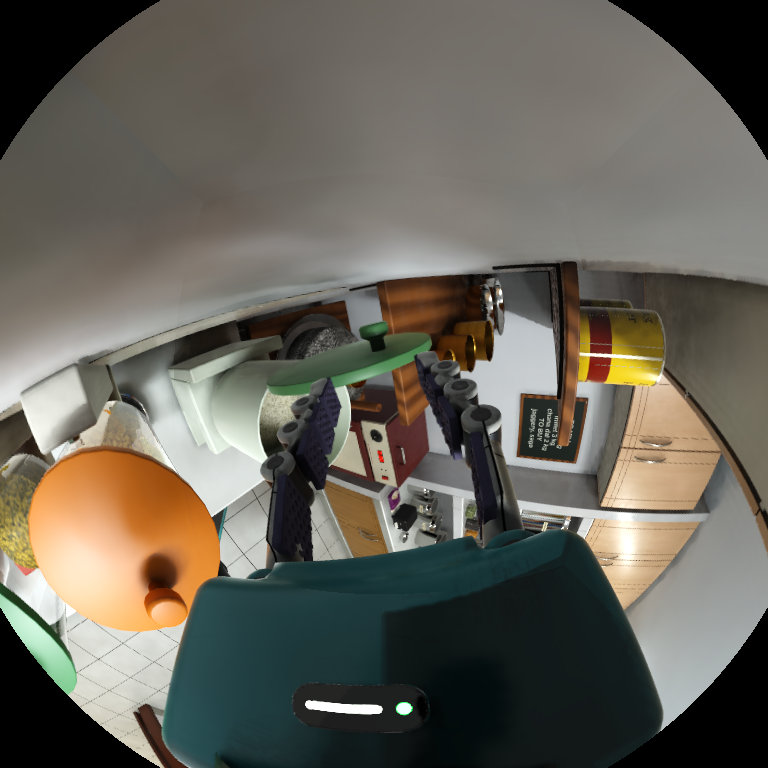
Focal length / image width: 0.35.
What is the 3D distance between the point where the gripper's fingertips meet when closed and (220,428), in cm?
44.3

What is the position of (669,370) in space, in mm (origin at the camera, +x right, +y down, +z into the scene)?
(818, -39, 451)

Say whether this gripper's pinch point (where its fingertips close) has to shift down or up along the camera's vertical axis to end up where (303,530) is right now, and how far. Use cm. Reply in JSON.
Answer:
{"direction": "down", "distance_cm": 4.4}

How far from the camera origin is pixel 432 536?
2019mm

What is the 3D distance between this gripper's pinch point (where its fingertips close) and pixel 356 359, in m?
0.128

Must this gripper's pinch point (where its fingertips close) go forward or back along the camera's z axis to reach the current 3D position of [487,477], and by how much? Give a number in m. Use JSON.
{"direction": "back", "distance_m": 0.083}

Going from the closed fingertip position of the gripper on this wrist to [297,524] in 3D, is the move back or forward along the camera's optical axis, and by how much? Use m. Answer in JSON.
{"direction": "back", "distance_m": 0.071}

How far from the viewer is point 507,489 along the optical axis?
6.7cm

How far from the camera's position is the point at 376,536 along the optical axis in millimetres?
1910

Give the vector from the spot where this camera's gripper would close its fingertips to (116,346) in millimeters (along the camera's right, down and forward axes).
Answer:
(-238, -41, 4)

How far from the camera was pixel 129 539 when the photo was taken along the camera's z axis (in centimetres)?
9.6

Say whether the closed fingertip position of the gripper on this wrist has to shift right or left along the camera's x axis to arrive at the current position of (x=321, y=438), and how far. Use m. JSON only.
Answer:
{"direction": "left", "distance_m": 0.026}

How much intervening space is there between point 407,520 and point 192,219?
189.7 cm

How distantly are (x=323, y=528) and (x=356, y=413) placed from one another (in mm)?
1376

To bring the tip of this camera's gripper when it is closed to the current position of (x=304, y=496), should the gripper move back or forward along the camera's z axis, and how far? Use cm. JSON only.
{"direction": "back", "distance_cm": 5.1}

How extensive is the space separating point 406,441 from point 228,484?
3.366 feet

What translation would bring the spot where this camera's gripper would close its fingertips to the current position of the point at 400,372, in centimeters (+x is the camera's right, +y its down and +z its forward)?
(3.6, -2.9, 36.7)

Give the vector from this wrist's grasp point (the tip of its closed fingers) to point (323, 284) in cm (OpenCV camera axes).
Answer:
(-6.6, -12.1, 14.0)

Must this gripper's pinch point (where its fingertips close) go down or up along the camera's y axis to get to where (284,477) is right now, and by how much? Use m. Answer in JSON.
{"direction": "down", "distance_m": 0.027}

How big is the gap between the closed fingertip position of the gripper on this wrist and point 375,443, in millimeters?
1358
